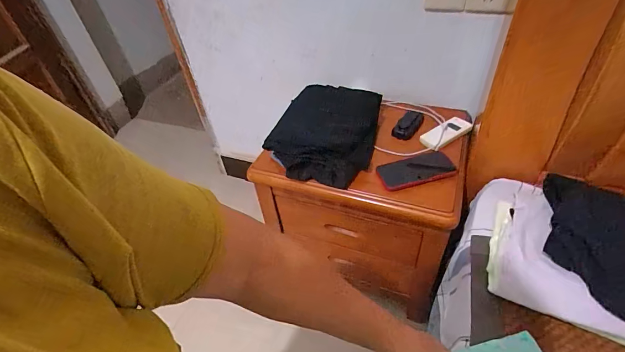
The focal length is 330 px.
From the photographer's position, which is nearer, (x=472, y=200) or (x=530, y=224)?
(x=530, y=224)

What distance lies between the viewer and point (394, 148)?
31.37 inches

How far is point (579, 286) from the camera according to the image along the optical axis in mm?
409

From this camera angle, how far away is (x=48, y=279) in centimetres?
14.9

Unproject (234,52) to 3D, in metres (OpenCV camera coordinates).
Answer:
(-0.283, -0.445, 1.178)

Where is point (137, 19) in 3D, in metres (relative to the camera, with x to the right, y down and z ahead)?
(-0.641, -0.574, 1.191)

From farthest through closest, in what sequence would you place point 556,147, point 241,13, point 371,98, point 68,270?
point 241,13 > point 371,98 > point 556,147 > point 68,270

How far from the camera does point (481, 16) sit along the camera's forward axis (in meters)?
0.70

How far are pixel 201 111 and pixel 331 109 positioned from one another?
2.735ft

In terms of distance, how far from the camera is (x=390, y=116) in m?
0.91

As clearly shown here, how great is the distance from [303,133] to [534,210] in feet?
1.49

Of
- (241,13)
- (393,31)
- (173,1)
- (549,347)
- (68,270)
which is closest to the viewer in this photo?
(68,270)

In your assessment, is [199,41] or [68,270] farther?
[199,41]

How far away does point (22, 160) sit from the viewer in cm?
14.0

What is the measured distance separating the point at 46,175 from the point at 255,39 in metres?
1.03

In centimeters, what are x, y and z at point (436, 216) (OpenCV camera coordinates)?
(24.5, 7.9, 64.1)

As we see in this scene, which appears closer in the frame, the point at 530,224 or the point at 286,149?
the point at 530,224

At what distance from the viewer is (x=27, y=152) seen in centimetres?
14.1

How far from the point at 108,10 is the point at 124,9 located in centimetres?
11.7

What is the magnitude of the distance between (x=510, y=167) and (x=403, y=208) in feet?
0.81

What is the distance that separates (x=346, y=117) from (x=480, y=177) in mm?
327

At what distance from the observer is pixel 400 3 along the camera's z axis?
56.4 cm

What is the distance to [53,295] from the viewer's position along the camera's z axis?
149 mm
